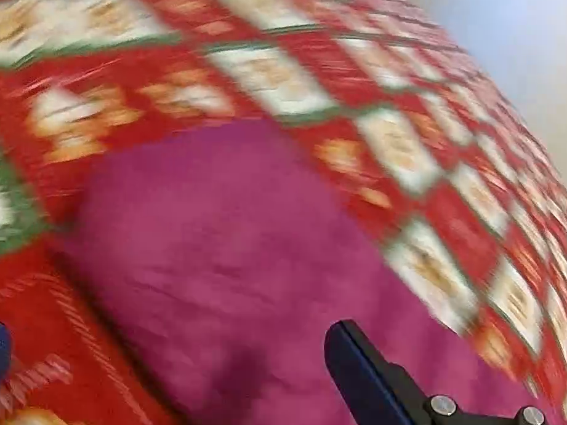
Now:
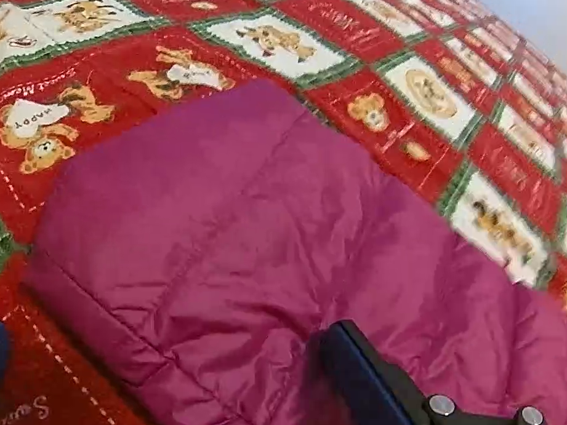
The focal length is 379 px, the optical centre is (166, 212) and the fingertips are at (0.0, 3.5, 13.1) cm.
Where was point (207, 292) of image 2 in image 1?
[208, 292]
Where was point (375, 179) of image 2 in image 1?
[337, 222]
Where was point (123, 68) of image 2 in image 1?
[140, 79]
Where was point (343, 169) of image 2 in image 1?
[314, 210]
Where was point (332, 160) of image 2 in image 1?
[306, 201]
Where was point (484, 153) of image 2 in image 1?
[437, 208]
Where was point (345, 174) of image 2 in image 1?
[314, 214]
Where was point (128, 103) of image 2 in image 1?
[144, 112]
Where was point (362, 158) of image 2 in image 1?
[331, 198]
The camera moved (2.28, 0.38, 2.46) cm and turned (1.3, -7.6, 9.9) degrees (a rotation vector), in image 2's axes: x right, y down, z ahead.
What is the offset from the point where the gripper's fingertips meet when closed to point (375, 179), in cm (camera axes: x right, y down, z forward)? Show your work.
In image 1: (337, 222)
Lens distortion: too large to triangulate
Depth ≈ 13.9 cm
Right of the camera ≈ 8.6 cm
Down from the camera ≈ -1.3 cm
From the fingertips = (right, down, depth) - fingertips = (8.6, -1.3, 13.9) - (0.0, 3.5, 13.1) = (8.6, -4.8, 0.8) cm
Is that point where the fingertips would close? no
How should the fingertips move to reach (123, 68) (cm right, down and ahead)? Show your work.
In image 1: (140, 79)
Lens distortion: small
Corrected for the turn = (140, 79) rotated by (-1.3, 7.6, -9.9) degrees = (169, 91)
Parallax in x = 169 - 123 = 46 px
Pixels from centre = 169 - 166 = 3 px
Depth = (focal length * move right - pixels from centre * move ahead) / parallax = (379 * 2.28 - 3 * 2.46) / 46 = (864.12 - 7.38) / 46 = 856.74 / 46 = 18.6 cm
Right of the camera ≈ -2.2 cm
Down from the camera ≈ -7.5 cm
From the fingertips = (right, down, depth) - fingertips = (-2.2, -7.5, 18.6) - (0.0, 3.5, 13.1) = (-2.2, -11.0, 5.5) cm
Is that point where the fingertips would close? no
